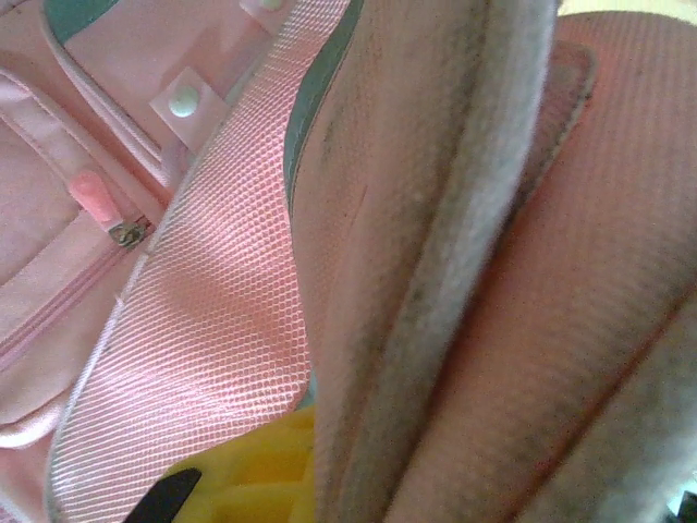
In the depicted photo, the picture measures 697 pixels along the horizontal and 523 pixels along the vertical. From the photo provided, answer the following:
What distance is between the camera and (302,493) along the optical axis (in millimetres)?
58

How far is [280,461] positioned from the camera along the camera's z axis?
2.64 inches

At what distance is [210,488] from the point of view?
0.059m

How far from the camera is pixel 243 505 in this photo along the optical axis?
0.057m

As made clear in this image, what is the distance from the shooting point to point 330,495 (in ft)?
0.186

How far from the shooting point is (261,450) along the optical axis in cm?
6.9

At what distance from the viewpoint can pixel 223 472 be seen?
0.063m

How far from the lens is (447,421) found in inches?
1.99

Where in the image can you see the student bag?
(65, 272)
